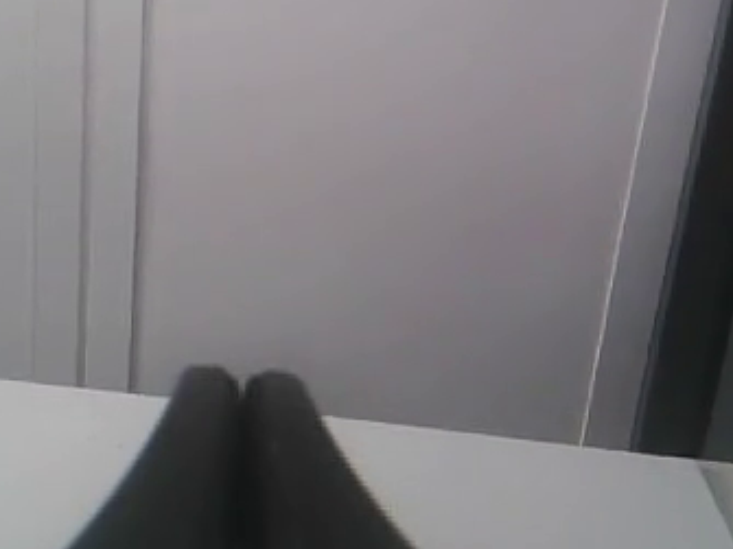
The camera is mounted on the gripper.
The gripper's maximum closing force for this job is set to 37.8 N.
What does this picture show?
Two dark, blurry gripper fingers reach over a plain white surface, with pale grey upright panels behind it and a dark vertical strip at the right.
Quick one: depth of the spot at pixel <27, 230>?
Approx. 1082 mm.
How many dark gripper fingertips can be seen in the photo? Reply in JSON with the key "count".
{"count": 2}
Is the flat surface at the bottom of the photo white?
Yes, it is.
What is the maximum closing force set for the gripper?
37.8 N
